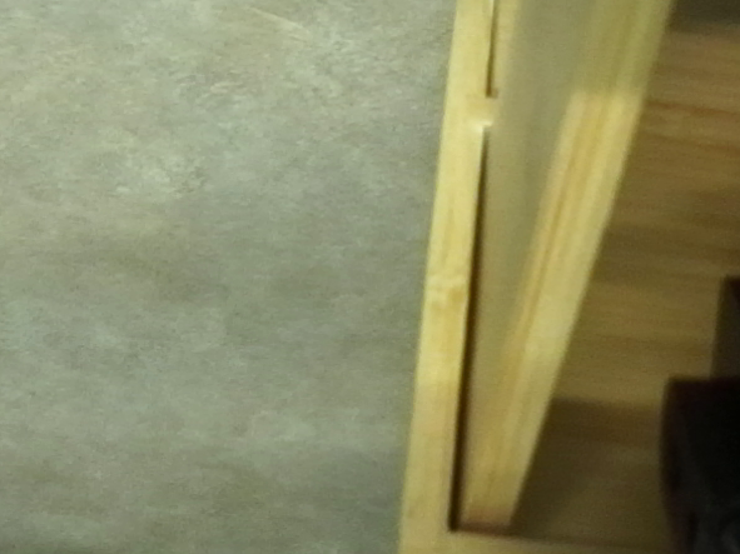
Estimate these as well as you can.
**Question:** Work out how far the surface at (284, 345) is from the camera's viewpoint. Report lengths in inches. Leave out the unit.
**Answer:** 15.8

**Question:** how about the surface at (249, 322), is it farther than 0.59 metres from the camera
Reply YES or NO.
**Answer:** NO.

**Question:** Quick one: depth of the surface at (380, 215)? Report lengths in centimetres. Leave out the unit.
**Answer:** 35.1

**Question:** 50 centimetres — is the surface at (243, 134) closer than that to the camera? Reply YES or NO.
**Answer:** YES.

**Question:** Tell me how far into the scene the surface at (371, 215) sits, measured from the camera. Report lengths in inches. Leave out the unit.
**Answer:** 13.8

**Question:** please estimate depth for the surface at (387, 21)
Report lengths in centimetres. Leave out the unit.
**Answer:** 30.2

